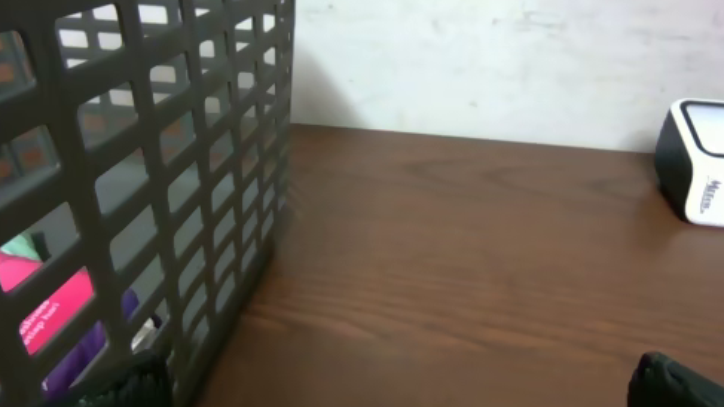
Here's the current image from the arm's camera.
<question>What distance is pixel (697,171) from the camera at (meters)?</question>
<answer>0.415 m</answer>
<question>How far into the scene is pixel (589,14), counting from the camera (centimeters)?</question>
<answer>51.0 cm</answer>
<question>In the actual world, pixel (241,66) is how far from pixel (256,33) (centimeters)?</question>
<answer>2.3 cm</answer>
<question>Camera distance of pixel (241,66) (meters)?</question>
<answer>0.242 m</answer>
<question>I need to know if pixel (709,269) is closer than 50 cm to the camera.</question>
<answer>Yes</answer>
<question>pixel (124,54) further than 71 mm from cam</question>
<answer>Yes</answer>
